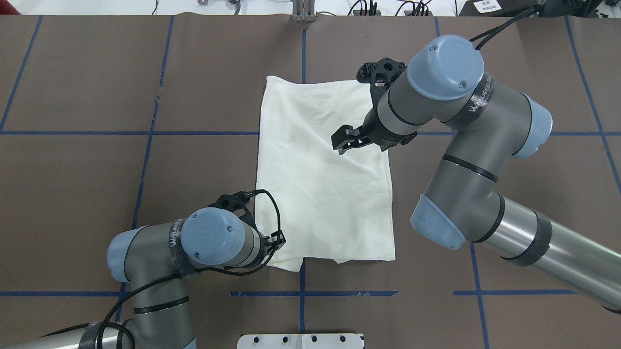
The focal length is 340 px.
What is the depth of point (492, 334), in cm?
73.2
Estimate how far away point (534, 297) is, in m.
0.763
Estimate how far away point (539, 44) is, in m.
1.020
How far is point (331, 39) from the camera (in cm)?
101.7
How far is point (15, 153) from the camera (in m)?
0.863
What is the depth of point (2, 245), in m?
0.789
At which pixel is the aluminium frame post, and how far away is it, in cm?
(303, 10), 99.0 cm
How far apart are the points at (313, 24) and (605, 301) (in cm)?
93.1
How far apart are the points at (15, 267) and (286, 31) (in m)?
0.907
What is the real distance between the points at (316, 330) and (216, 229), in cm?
40.8
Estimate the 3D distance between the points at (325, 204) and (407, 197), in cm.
20.5
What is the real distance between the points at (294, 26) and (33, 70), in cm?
75.1
